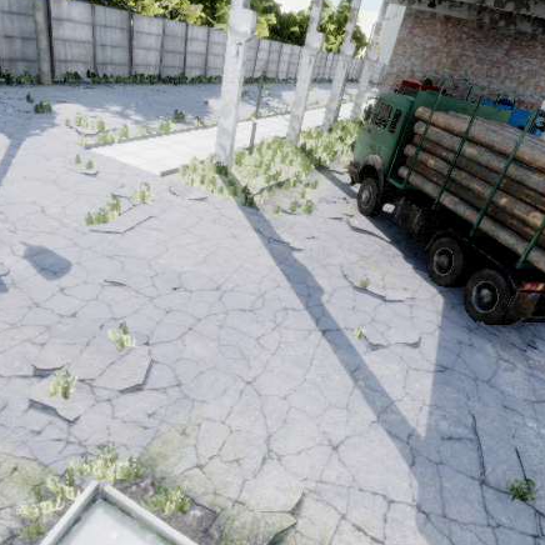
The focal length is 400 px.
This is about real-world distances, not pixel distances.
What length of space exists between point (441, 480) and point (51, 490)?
15.8 ft

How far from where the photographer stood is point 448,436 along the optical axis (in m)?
5.90

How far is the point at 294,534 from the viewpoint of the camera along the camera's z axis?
4216mm

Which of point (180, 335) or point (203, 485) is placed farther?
point (180, 335)

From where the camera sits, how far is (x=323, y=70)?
202 ft

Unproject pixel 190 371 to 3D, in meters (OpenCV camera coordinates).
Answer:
(-1.25, 1.55, 6.06)

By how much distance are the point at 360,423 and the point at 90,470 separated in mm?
3679

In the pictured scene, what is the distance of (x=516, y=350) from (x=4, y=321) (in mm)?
9708

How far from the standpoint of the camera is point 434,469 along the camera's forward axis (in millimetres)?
5332

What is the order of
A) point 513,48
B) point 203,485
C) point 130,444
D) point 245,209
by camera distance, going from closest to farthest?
1. point 203,485
2. point 130,444
3. point 245,209
4. point 513,48

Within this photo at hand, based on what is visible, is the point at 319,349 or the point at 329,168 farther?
the point at 329,168

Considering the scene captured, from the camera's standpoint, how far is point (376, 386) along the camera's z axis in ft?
21.6

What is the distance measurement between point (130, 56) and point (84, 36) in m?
3.78

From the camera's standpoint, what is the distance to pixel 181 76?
31.9 metres

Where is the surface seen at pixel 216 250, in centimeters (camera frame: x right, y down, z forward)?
(-132, -48, 963)

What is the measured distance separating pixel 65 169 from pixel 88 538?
35.8 ft

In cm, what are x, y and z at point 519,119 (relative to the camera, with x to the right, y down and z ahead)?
(1419, -866, 2367)

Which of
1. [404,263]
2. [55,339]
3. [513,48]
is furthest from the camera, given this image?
[513,48]

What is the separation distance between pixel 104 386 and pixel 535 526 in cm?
601

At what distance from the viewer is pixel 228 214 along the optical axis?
11670 millimetres

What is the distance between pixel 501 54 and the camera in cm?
2721

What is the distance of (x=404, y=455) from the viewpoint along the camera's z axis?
5.44 m

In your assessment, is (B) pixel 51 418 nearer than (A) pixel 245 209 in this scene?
Yes
